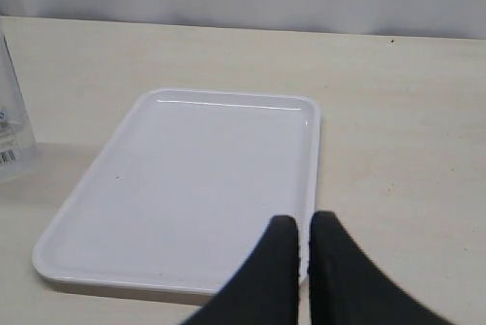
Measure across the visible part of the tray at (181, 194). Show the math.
Actual size ≈ 20.5 cm
Opposite edges: (79, 183), (314, 200)
Size in the image = √((314 - 79)² + (200 - 183)²) = 236 px
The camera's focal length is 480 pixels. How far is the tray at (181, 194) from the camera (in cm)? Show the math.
Depth = focal length × actual size / size in the image = 480 × 20.5 / 236 = 41.7 cm
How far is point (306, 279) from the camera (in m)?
0.341
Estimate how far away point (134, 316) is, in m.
0.322
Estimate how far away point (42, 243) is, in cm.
36.0
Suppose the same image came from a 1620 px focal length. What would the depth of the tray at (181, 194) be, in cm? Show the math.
Depth = focal length × actual size / size in the image = 1620 × 20.5 / 236 = 140.7 cm
